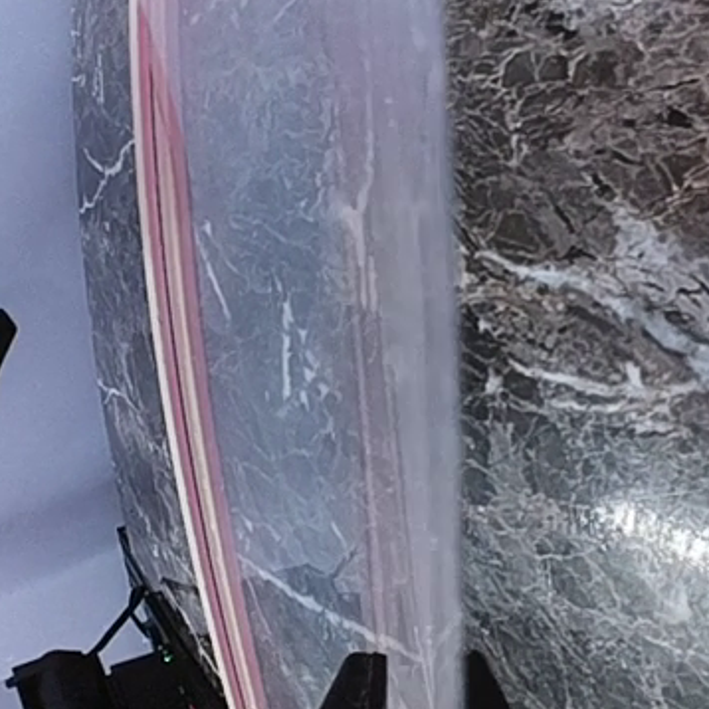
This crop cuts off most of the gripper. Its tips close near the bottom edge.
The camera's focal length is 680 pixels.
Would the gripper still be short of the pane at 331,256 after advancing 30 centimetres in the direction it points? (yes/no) no
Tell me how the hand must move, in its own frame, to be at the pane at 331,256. It's 25 millimetres left, 22 millimetres up and 129 millimetres forward in the gripper's frame.
